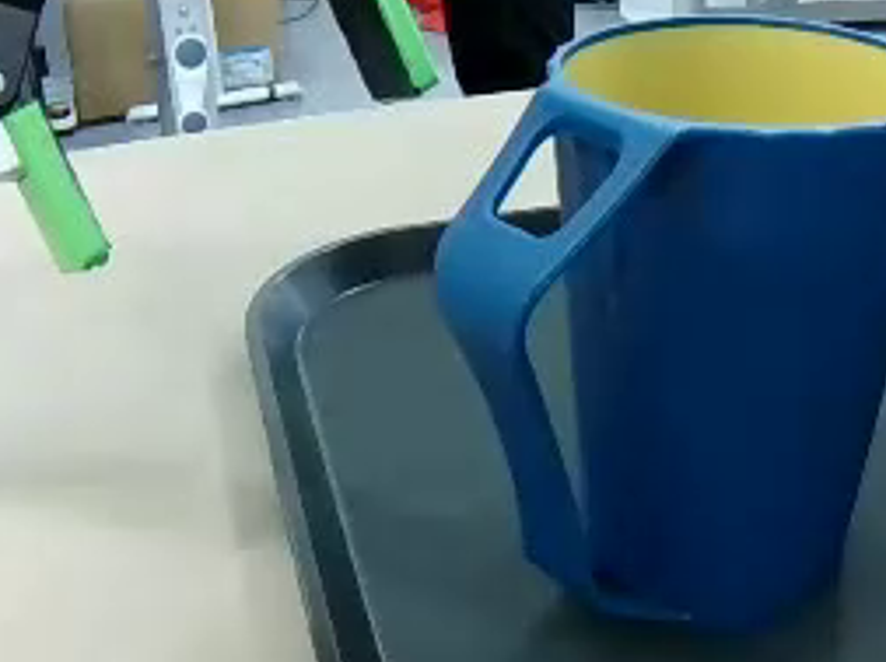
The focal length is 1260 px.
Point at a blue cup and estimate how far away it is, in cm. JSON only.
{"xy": [744, 159], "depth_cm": 20.6}
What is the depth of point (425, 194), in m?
0.495
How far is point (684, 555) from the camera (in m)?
0.261
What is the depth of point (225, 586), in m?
0.296
